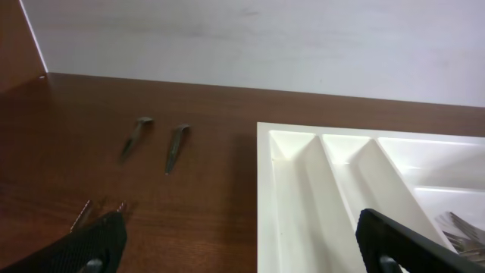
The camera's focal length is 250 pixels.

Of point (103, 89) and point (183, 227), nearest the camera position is point (183, 227).
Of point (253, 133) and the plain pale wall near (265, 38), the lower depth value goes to point (253, 133).
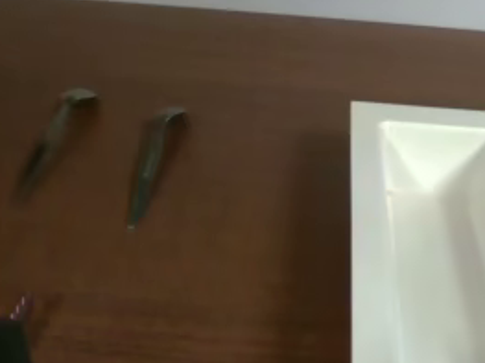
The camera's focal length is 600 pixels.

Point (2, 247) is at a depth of 35.1 cm.
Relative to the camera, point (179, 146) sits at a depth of 42.3 cm.
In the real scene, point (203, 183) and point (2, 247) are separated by 11.9 cm, point to point.
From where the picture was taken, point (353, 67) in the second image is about 51.4 cm away.
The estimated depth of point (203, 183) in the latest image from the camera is 39.1 cm.
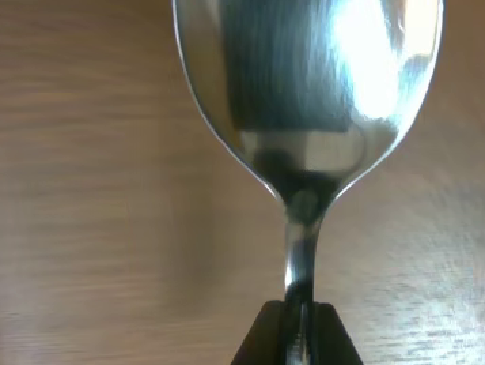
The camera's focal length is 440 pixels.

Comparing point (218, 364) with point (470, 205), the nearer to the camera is point (470, 205).
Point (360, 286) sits 18.0 cm from the camera.
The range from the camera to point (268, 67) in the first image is 58.8 cm.
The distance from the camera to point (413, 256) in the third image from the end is 6.6 cm.
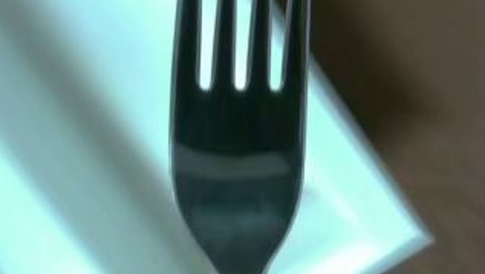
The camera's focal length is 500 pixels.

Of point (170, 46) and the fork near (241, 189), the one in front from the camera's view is the fork near (241, 189).
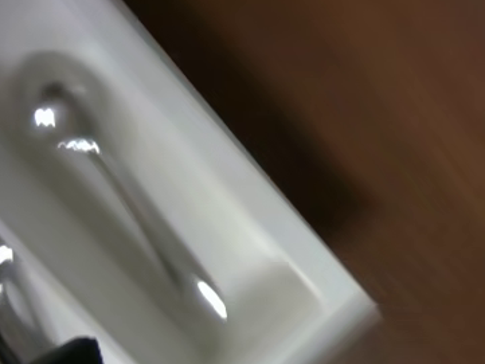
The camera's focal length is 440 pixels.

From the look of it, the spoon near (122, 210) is 27.9 cm from the camera.
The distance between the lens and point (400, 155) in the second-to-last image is 24.0 cm.
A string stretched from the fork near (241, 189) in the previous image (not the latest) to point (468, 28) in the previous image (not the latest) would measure 18.5 cm.
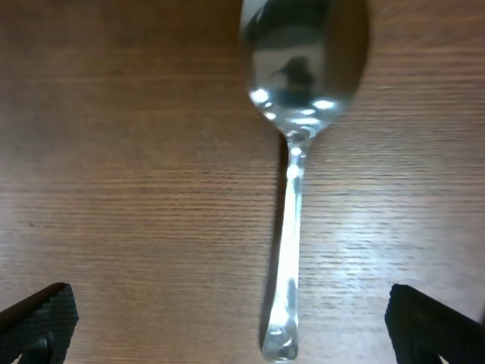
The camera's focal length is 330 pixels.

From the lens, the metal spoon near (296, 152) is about 12.5 cm away.
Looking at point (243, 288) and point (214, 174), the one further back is point (243, 288).
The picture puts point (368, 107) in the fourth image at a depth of 23.9 cm.
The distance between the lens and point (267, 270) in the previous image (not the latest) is 27.2 cm.
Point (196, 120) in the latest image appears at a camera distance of 12.5 cm.
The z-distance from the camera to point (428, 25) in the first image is 51.2 cm.
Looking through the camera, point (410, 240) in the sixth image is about 14.6 cm away.
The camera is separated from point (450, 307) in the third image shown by 17.9 cm.
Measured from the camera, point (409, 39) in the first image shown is 52.9 cm away.
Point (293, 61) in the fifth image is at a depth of 27.3 cm.
